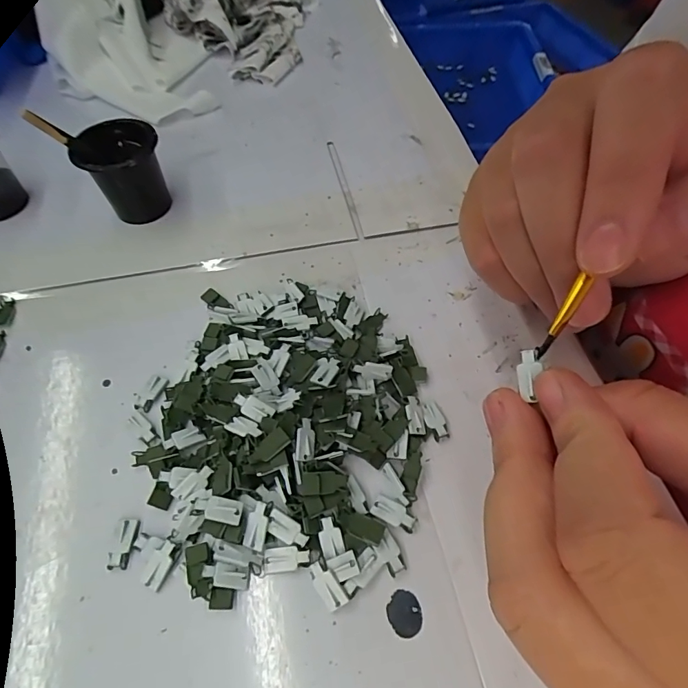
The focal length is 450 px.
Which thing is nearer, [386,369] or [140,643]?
[140,643]

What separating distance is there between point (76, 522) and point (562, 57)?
1.383 metres

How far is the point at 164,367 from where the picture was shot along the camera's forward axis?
0.179 metres

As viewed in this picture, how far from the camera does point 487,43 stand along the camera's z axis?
0.851 metres

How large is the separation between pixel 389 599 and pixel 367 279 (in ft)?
0.413

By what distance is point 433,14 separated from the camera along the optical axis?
101.6cm

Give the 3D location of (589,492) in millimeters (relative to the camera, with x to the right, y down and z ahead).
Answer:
(46, 28, 84)

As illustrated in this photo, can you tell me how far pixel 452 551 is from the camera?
140 mm

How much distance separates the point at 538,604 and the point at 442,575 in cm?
5.7

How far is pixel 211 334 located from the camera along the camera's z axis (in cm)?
18.3

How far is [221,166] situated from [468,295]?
0.154 metres

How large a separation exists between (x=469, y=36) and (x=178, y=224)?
0.868 m

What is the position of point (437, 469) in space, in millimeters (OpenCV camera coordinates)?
(32, 43, 155)

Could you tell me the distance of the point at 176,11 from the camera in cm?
32.2

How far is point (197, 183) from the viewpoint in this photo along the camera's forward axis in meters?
0.241

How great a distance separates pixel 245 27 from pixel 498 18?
3.441 ft

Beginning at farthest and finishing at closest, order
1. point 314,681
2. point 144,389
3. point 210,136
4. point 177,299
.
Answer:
point 210,136, point 177,299, point 144,389, point 314,681

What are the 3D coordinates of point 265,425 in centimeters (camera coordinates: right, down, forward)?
(-2.6, 2.8, 15.2)

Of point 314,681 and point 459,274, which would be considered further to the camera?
point 459,274

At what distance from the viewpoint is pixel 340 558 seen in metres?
0.134

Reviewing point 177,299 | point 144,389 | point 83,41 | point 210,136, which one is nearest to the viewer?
point 144,389

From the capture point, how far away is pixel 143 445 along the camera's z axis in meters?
0.159

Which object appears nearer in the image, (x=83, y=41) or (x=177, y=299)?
(x=177, y=299)
